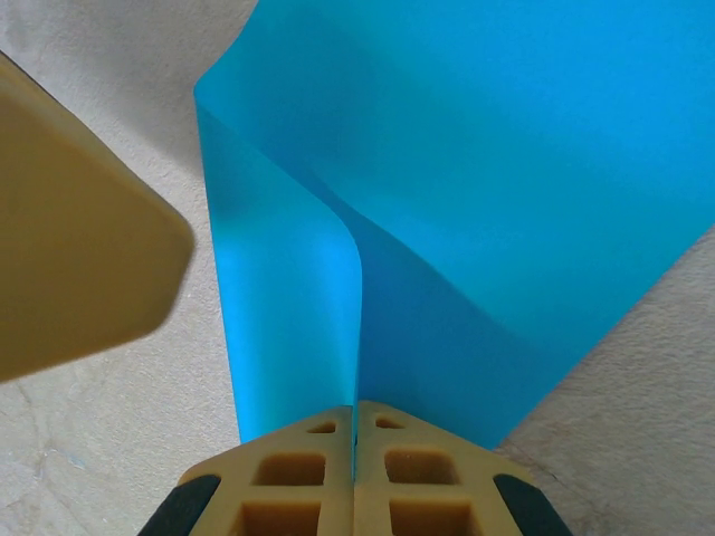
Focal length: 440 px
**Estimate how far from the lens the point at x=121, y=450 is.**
The camera is 13.0 cm from the point at x=121, y=450.

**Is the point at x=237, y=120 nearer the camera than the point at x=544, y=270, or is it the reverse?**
The point at x=544, y=270, it seems.

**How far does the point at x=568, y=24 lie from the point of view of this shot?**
Estimated at 7.3 cm.

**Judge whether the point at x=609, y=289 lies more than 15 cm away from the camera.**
No.

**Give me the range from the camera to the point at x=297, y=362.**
The camera is 10.0 cm from the point at x=297, y=362.

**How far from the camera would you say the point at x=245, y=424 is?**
Roughly 10.7 cm.

